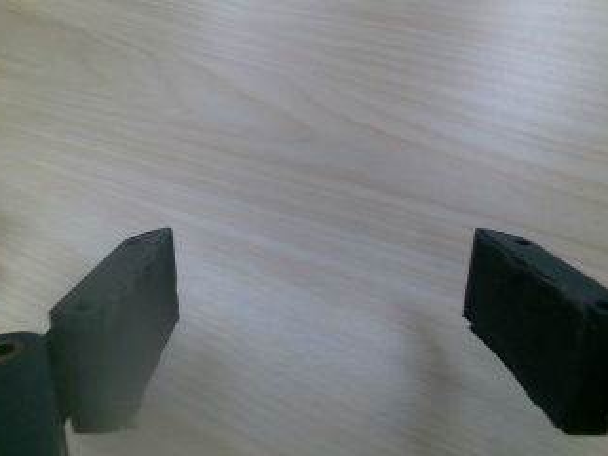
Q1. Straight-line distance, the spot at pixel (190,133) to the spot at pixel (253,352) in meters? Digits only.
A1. 0.087

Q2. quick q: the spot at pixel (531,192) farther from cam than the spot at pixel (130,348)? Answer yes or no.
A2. Yes.

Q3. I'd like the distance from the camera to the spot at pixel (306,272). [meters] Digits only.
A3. 0.130

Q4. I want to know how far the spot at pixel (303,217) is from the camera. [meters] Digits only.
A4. 0.140

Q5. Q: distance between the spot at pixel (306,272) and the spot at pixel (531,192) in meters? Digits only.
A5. 0.086

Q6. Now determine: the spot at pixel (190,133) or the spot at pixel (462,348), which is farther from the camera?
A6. spot at pixel (190,133)

